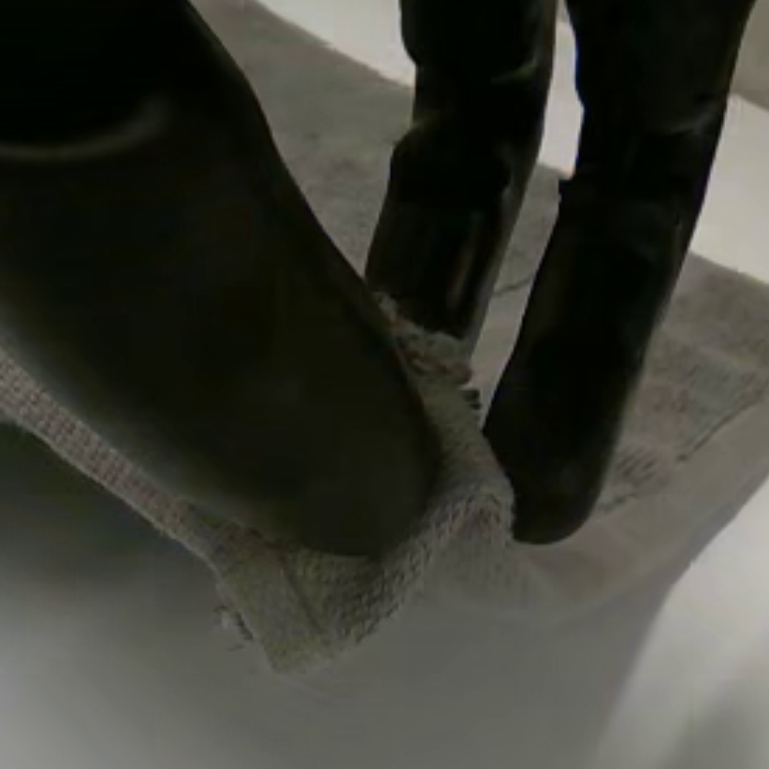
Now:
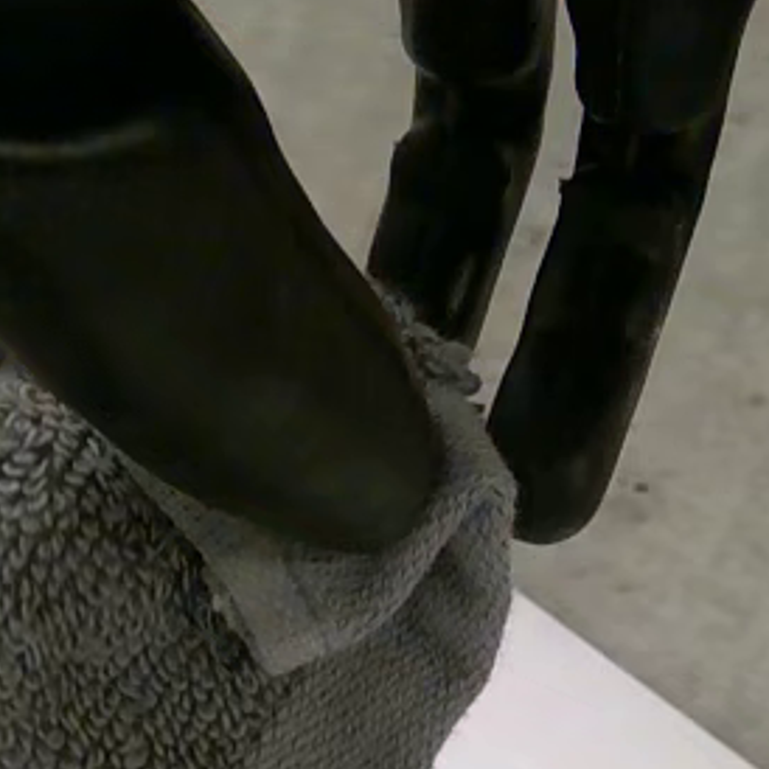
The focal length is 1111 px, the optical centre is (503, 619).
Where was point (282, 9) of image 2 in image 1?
out of view
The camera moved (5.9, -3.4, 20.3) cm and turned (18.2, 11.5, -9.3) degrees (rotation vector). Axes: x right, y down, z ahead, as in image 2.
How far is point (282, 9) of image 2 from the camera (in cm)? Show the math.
In image 1: out of view, so can't triangulate
Depth ≈ 59.5 cm
